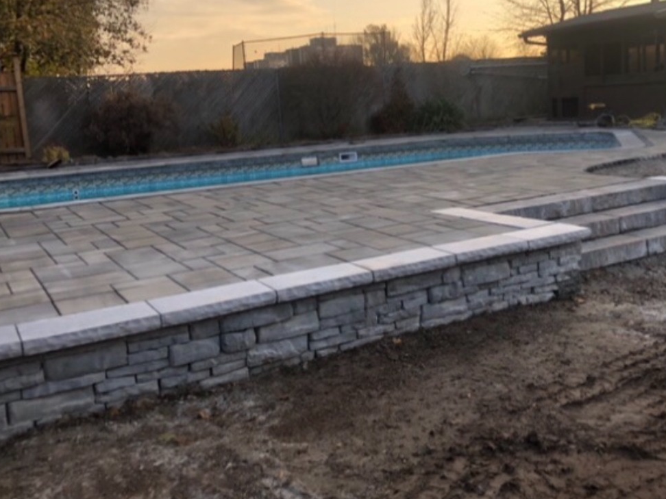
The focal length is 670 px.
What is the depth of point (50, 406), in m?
2.766
